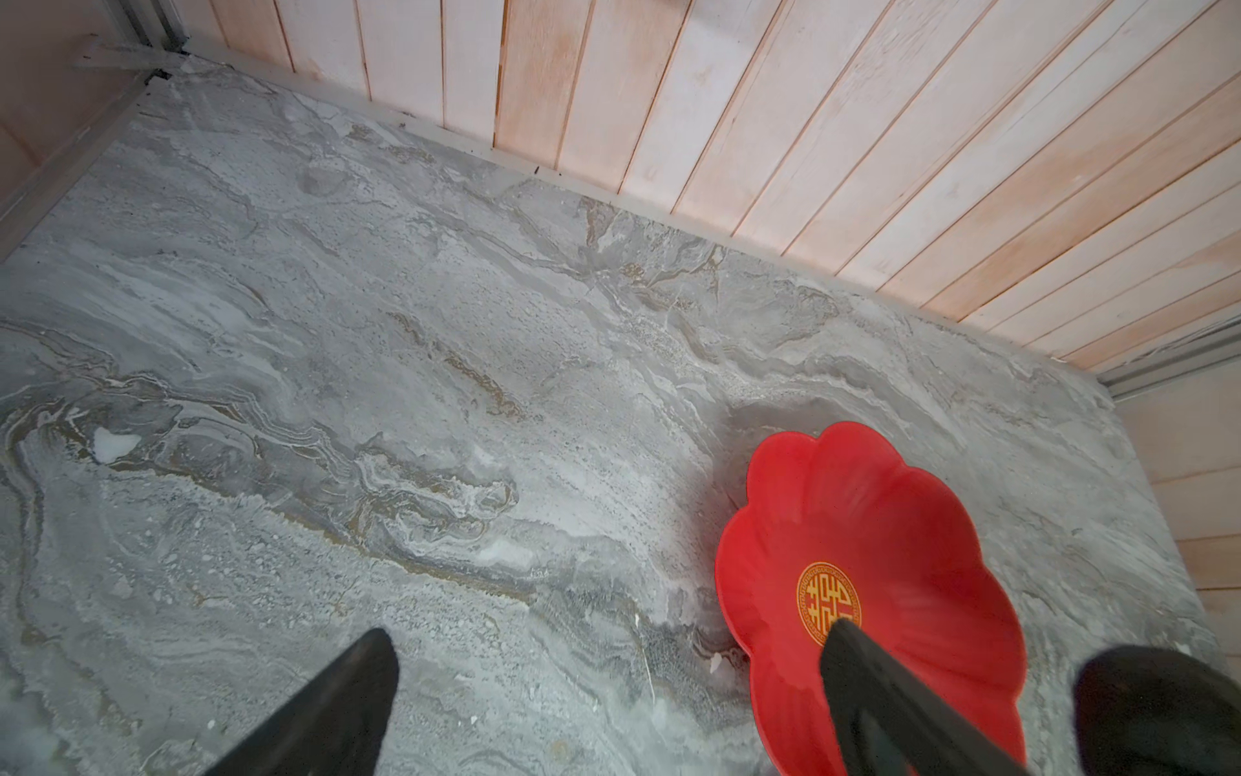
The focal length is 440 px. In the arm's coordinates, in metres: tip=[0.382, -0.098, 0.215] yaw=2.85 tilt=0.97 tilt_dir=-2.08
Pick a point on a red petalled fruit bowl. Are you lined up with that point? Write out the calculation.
Red petalled fruit bowl: pixel (850, 537)
Going straight down, the gripper lands at: (504, 644)
Error right in the picture ≈ 0.282 m
Error up in the picture ≈ 0.072 m
Picture right, in the arm's axes = (cos(yaw), sin(yaw)) = (cos(2.85), sin(2.85)) = (-0.958, 0.287)
Picture up, in the arm's axes = (-sin(yaw), cos(yaw)) = (-0.287, -0.958)
Move = error right * picture right + error up * picture up = 0.282 * (-0.958, 0.287) + 0.072 * (-0.287, -0.958) = (-0.291, 0.012) m
Target = tip + move = (0.382, -0.098) + (-0.291, 0.012) = (0.091, -0.086) m
Length of the move = sqrt((-0.291)^2 + 0.012^2) = 0.291 m
Lined up (within 0.02 m)? 0.291 >= 0.02, so no
